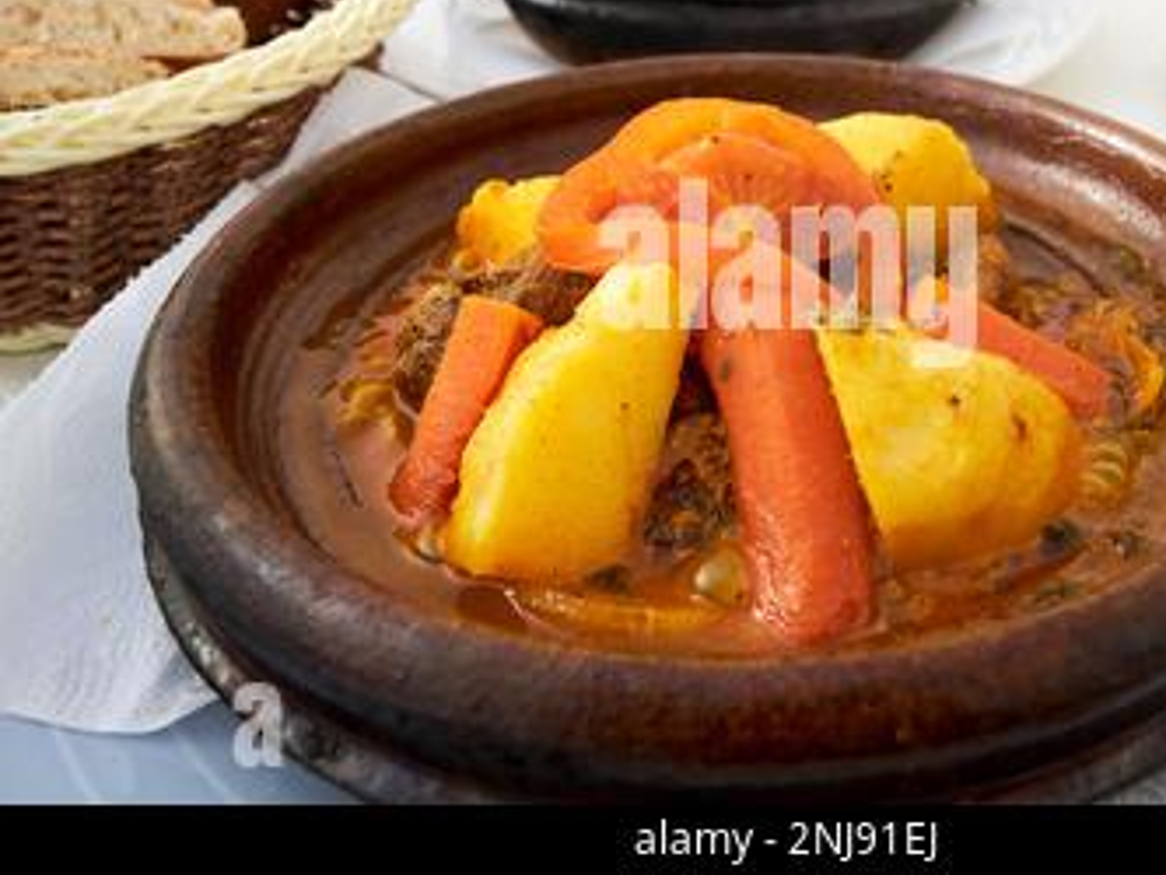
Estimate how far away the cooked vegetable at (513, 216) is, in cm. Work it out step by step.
Endpoints: (461, 260), (557, 177)
Actual size ≈ 2.9 cm
Size in pixels = √((557 − 461)² + (260 − 177)²) = 127 px
Focal length ≈ 1770 px
Depth = focal length × actual size ÷ size in pixels = 1770 × 2.9 ÷ 127 = 40.4 cm
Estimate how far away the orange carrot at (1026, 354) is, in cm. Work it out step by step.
Endpoints: (964, 316), (1106, 409)
Actual size ≈ 3.5 cm
Size in pixels = √((1106 − 964)² + (409 − 316)²) = 170 px
Depth = focal length × actual size ÷ size in pixels = 1770 × 3.5 ÷ 170 = 36.4 cm
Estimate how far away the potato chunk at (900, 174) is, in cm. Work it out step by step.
Endpoints: (828, 120), (944, 253)
Actual size ≈ 4.2 cm
Size in pixels = √((944 − 828)² + (253 − 120)²) = 176 px
Depth = focal length × actual size ÷ size in pixels = 1770 × 4.2 ÷ 176 = 42.2 cm
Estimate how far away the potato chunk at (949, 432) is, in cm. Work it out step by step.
Endpoints: (846, 437), (1081, 437)
Actual size ≈ 4.3 cm
Size in pixels = 1081 − 846 = 235 px
Depth = focal length × actual size ÷ size in pixels = 1770 × 4.3 ÷ 235 = 32.4 cm
